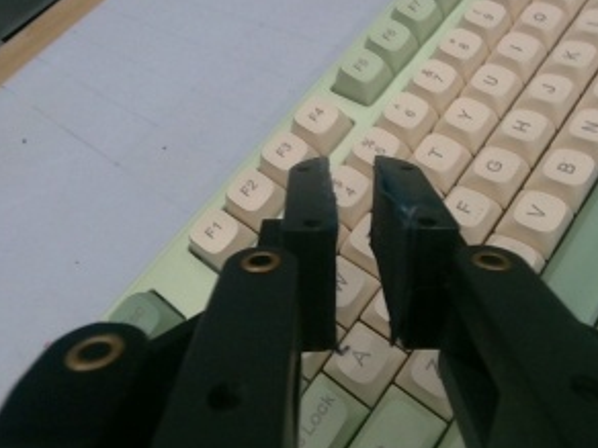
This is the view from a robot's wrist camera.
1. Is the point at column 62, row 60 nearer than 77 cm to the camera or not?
yes
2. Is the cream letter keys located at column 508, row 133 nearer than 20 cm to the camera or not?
yes
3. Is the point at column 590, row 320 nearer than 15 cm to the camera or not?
yes
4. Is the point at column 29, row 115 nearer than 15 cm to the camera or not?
no
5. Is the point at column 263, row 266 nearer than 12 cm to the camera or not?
yes
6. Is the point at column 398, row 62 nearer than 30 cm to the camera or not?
yes
